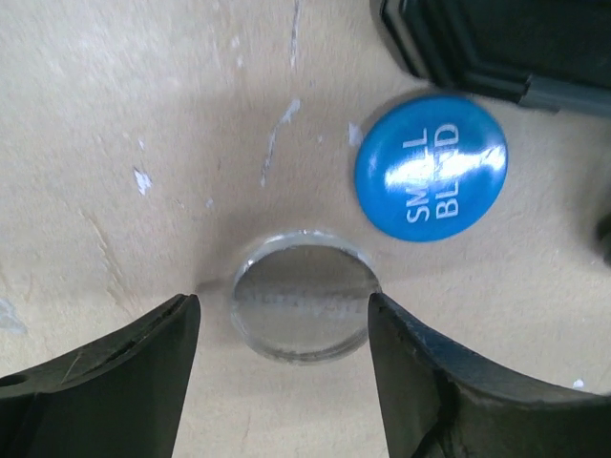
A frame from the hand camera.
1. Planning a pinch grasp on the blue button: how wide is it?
approximately 5.0 centimetres
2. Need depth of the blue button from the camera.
approximately 13.2 centimetres
